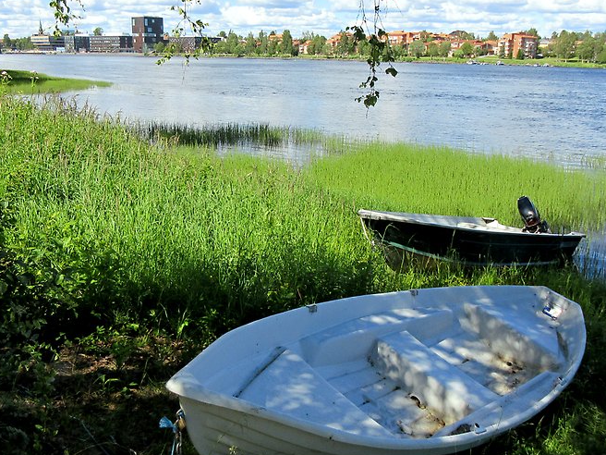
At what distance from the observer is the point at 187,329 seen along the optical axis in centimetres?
515

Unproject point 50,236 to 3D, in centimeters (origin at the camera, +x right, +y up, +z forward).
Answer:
(-205, -7, 493)

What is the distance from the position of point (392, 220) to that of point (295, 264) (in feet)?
7.03

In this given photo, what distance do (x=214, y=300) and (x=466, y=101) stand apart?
1329 inches

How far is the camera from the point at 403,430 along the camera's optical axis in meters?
3.85

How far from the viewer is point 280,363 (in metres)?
3.85

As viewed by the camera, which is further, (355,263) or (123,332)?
(355,263)

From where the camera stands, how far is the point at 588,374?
4950 mm

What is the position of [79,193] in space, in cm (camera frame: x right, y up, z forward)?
(-262, 40, 710)

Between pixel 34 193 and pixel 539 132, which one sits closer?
pixel 34 193

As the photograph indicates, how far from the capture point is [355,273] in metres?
6.19

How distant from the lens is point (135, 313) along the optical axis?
16.7ft

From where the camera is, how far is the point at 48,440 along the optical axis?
364cm

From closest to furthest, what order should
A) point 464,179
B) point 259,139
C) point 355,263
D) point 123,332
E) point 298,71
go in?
1. point 123,332
2. point 355,263
3. point 464,179
4. point 259,139
5. point 298,71

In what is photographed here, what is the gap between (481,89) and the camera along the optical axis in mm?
48872

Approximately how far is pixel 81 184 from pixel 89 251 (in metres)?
2.46

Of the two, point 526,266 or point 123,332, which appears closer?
point 123,332

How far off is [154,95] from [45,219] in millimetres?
31751

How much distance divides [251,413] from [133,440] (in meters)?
1.19

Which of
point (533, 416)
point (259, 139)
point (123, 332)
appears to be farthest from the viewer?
point (259, 139)

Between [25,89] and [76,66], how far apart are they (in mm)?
58093

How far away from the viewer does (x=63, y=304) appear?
15.8 ft

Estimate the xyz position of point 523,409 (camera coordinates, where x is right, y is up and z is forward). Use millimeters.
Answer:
(1371, -1126, 3880)
